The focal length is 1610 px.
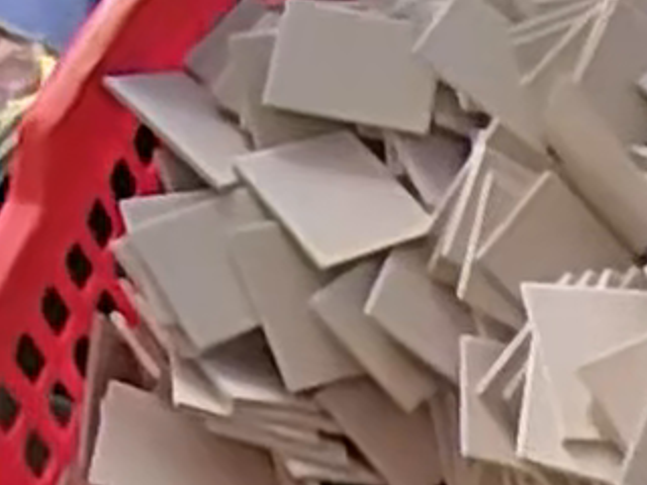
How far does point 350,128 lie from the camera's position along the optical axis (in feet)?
1.707

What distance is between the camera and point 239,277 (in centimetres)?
48.8

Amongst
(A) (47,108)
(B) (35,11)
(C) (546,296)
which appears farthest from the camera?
(B) (35,11)

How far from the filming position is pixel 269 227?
493 mm

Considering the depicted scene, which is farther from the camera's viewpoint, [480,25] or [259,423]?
[480,25]

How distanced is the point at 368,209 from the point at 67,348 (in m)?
0.104

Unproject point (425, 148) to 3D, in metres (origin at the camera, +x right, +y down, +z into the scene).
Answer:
(0.033, -0.030, 0.520)

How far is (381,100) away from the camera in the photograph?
0.518 meters

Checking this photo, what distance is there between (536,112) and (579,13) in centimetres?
4.8

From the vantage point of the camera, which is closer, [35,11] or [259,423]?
[259,423]

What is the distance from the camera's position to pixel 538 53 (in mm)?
516

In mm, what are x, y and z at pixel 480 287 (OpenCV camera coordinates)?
(45, 13, 465)

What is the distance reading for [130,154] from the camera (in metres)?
0.534

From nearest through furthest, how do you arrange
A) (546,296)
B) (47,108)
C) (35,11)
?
(546,296), (47,108), (35,11)

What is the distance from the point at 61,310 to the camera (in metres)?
0.508

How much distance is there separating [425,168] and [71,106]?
113 millimetres

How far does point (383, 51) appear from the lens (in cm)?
52.6

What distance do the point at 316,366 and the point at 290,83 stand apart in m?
0.098

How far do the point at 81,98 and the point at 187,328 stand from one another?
0.298 ft

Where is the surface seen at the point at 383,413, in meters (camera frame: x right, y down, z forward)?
(0.018, 0.051, 0.480)

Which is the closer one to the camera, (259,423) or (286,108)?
(259,423)

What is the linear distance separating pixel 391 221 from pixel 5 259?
116 mm

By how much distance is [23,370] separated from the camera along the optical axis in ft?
1.628
